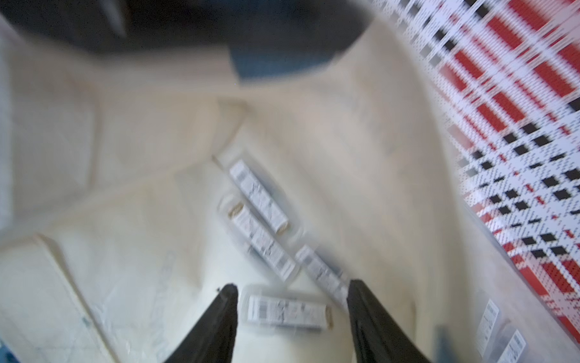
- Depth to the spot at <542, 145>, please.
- It's about 0.408 m away.
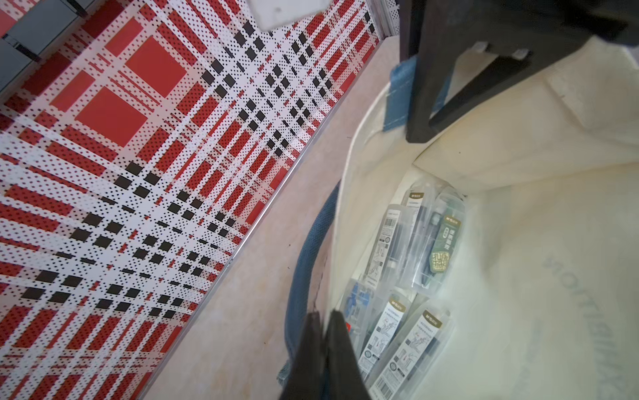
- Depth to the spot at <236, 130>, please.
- It's about 0.554 m away.
